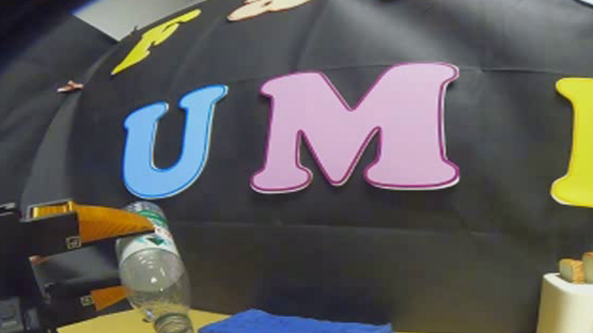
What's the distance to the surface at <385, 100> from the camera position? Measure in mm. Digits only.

540

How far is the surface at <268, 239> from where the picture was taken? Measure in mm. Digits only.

613

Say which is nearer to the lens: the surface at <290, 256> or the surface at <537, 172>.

surface at <537, 172>

